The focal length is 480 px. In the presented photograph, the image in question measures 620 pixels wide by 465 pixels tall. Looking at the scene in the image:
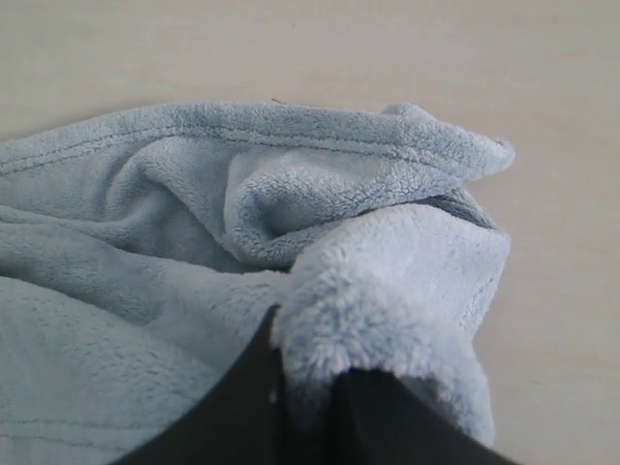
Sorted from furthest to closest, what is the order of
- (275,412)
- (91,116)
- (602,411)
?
(91,116), (602,411), (275,412)

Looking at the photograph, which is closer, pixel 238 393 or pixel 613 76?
pixel 238 393

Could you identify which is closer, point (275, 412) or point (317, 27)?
point (275, 412)

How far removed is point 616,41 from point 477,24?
0.287 feet

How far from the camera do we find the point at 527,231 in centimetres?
28.3

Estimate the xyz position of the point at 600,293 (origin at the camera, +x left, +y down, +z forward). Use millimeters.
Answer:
(-162, 45, 268)

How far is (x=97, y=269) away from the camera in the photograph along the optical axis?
9.73 inches

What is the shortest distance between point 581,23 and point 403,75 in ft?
0.394

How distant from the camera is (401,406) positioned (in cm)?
7.5

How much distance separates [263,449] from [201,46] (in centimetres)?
34.0

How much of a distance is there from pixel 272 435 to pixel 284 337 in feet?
0.099

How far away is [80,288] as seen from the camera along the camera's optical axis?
24.5cm

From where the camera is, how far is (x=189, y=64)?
1.155ft

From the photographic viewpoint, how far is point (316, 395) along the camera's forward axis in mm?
90

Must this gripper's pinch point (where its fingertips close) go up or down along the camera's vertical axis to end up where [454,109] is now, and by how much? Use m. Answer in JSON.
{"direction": "up", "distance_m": 0.098}

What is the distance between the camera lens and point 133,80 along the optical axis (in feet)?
1.164

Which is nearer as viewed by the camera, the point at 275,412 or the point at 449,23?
the point at 275,412

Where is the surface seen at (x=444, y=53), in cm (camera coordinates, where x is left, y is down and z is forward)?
(-9.2, -10.7, 32.5)

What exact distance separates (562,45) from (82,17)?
0.353 meters

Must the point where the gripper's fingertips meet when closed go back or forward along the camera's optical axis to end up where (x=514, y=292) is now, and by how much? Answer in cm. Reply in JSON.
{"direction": "forward", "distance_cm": 15.4}

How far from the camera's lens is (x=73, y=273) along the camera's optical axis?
24.7cm

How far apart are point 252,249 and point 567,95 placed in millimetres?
224

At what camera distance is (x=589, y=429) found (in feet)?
0.819

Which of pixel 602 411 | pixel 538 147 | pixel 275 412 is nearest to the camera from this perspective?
pixel 275 412

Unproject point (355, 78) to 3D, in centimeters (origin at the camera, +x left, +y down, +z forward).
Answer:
(-3.2, -9.2, 32.9)

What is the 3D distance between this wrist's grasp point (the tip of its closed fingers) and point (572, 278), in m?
0.214

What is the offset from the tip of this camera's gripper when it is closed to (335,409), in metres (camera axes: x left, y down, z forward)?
(-0.006, 0.004, -0.034)
